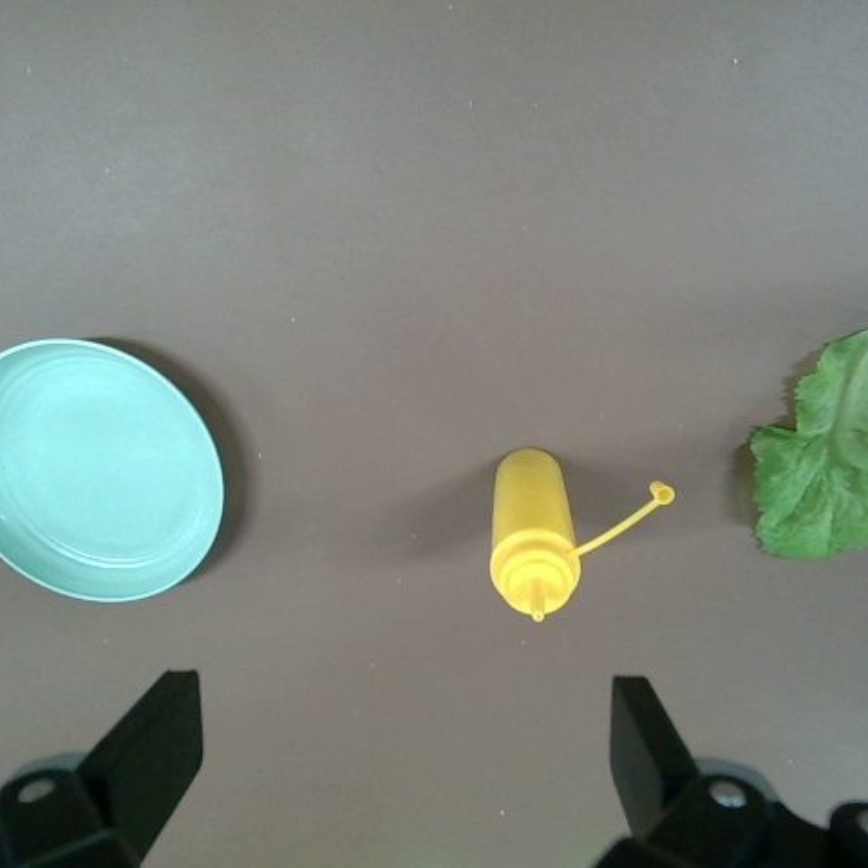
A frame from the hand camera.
For the next grasp on the yellow squeeze bottle, shift left or shift right? -> right
wrist camera vertical offset from the tool axis to the mint green plate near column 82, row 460
I need it in mm. Positive means up. -> 3
For the mint green plate, what's the left/right correction for the gripper, in mm? Count right as positive. -> -260
Where does the leaf sit, left or right, with respect to the gripper? -> right
